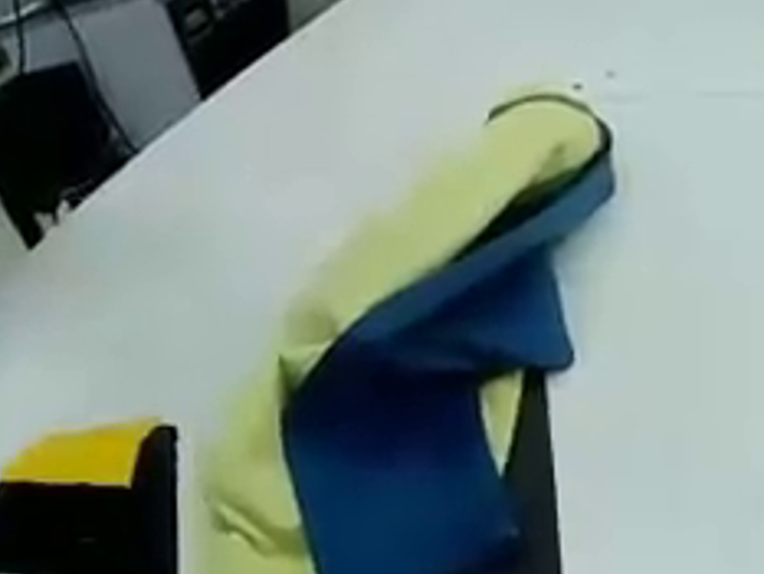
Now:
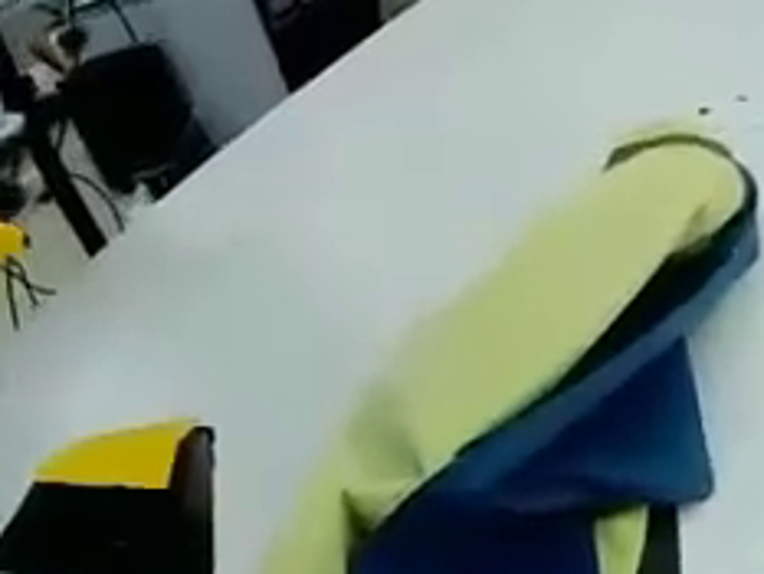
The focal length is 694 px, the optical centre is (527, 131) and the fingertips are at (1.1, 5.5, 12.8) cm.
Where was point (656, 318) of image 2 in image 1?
[518, 222]
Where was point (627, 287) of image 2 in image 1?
[497, 200]
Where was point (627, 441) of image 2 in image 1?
[500, 318]
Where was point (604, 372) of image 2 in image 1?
[476, 260]
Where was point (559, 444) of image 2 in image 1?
[442, 313]
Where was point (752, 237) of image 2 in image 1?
[608, 175]
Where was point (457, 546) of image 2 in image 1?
[369, 401]
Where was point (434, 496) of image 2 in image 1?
[344, 351]
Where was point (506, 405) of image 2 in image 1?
[400, 280]
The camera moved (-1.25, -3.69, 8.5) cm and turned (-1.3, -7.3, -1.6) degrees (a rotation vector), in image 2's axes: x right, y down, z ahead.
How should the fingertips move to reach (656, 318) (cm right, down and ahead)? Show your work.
Same point in image 1: (518, 222)
Lens distortion: small
Corrected for the turn = (518, 222) rotated by (1.3, 7.3, 1.6) degrees = (604, 207)
Parallax in y = 207 - 318 = -111 px
Pixels from centre = 207 - 131 = 76 px
Depth = (focal length * move down - pixels from centre * move ahead) / parallax = (694 * (-3.69) - 76 * 8.5) / (-111) = (-2560.86 - 646) / (-111) = -3206.86 / (-111) = 28.9 cm
Right of the camera ~ 5.6 cm
Down from the camera ~ 8.1 cm
From the fingertips = (right, down, depth) - fingertips = (5.6, 8.1, 28.9) - (1.1, 5.5, 12.8) = (4.5, 2.6, 16.1) cm
Between the fingers? no
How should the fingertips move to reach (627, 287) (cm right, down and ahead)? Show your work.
Same point in image 1: (497, 200)
Lens distortion: small
Corrected for the turn = (497, 200) rotated by (1.3, 7.3, 1.6) degrees = (584, 185)
Parallax in y = 185 - 287 = -102 px
Pixels from centre = 185 - 131 = 54 px
Depth = (focal length * move down - pixels from centre * move ahead) / parallax = (694 * (-3.69) - 54 * 8.5) / (-102) = (-2560.86 - 459) / (-102) = -3019.86 / (-102) = 29.6 cm
Right of the camera ~ 4.4 cm
Down from the camera ~ 6.8 cm
From the fingertips = (right, down, depth) - fingertips = (4.4, 6.8, 29.6) - (1.1, 5.5, 12.8) = (3.3, 1.3, 16.8) cm
Between the fingers? no
